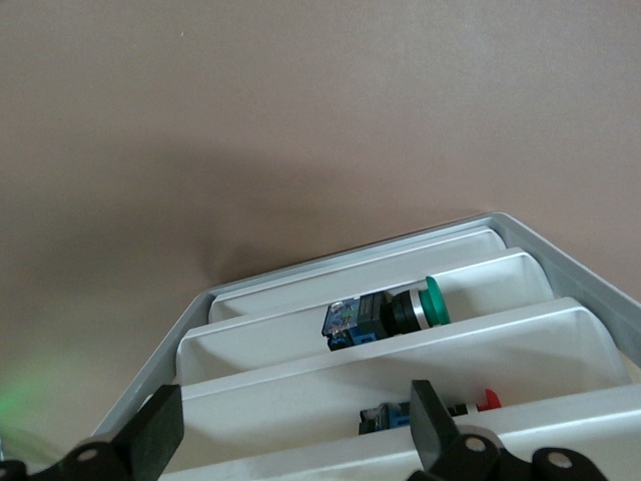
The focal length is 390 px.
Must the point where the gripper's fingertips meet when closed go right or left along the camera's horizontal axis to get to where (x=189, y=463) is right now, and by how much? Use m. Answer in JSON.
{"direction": "left", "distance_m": 0.071}

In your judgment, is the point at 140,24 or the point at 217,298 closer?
the point at 140,24

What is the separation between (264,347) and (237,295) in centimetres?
7.8

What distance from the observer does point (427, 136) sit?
1.018 ft

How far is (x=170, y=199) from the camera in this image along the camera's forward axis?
0.345 m

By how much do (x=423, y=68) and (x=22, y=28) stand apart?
12.29 inches

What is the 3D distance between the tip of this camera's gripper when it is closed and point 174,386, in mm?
50

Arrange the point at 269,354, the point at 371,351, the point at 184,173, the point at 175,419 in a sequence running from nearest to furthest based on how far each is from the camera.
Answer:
the point at 175,419 < the point at 371,351 < the point at 269,354 < the point at 184,173

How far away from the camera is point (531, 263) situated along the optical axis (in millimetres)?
244

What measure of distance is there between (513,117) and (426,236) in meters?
0.115

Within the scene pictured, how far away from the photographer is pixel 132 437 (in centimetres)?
11.4

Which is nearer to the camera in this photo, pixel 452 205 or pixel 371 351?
pixel 371 351

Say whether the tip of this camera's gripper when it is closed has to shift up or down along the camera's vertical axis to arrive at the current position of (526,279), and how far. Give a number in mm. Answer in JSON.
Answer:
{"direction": "up", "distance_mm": 40}

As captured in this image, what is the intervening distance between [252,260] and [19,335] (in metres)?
0.277

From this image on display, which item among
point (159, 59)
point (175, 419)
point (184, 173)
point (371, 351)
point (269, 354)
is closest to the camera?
point (175, 419)

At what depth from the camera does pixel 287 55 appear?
0.971 feet

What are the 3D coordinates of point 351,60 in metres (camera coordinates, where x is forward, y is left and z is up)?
(0.294, -0.021, 0.140)

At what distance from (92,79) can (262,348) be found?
0.837ft

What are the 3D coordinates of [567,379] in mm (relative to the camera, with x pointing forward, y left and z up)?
(201, -127, -70)

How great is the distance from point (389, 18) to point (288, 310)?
0.737 ft

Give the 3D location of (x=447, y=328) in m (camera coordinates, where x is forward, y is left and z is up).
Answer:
(0.205, -0.065, -0.044)

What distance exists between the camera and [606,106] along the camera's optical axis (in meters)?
0.293

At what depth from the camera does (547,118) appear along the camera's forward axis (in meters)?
0.299

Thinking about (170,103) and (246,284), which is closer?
(170,103)

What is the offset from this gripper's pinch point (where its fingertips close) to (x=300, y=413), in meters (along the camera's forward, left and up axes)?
(0.056, 0.003, -0.034)

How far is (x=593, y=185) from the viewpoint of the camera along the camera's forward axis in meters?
0.315

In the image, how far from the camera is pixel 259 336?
0.924 feet
